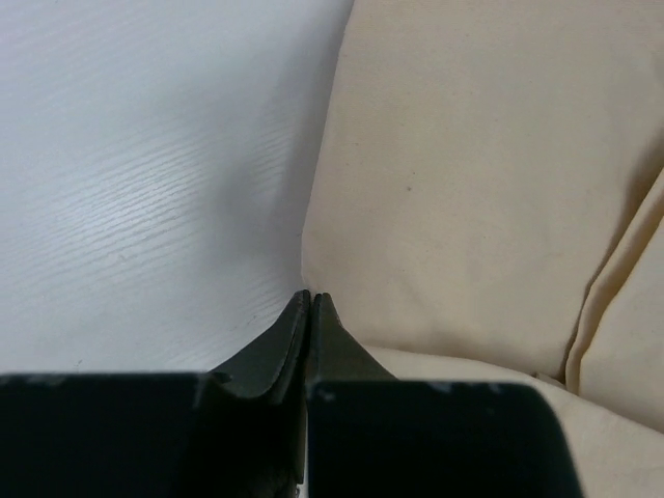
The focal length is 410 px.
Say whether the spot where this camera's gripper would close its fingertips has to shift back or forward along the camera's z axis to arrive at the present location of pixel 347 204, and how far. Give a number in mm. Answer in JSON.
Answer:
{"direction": "forward", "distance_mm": 63}

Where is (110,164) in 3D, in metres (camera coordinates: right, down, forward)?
(-0.102, -0.041, 0.188)

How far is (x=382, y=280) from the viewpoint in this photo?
0.22 meters

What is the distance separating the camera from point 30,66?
17.3 cm

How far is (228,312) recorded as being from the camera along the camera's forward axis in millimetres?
215

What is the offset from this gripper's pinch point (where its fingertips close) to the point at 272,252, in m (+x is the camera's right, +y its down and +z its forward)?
(-0.025, -0.018, 0.064)

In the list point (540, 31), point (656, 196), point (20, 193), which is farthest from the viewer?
point (656, 196)

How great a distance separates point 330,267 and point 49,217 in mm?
136

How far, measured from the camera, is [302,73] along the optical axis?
7.78 inches

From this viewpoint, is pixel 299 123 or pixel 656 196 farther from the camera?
pixel 656 196

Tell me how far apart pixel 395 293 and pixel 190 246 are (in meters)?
0.11

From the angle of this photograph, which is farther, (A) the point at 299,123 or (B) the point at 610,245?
(B) the point at 610,245

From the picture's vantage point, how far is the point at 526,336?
24.8 centimetres

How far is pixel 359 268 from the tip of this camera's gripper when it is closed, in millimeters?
74

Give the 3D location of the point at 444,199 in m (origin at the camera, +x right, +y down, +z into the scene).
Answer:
(0.062, -0.029, 0.222)

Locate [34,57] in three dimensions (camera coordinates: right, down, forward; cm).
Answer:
(-12.6, -8.4, 17.2)

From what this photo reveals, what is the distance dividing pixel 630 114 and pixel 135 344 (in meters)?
0.30

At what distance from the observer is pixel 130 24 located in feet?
0.58

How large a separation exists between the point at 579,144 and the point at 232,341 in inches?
8.81

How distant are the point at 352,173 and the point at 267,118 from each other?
0.05m

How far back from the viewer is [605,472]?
241 millimetres

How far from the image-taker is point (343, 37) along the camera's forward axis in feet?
0.64

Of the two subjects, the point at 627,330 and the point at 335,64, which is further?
the point at 627,330

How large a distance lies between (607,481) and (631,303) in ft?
0.35

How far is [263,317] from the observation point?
0.721 feet

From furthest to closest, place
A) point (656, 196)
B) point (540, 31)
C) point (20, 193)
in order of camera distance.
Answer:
point (656, 196) → point (540, 31) → point (20, 193)

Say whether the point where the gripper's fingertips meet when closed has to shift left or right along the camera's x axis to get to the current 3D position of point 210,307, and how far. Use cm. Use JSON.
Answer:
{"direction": "left", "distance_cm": 5.7}
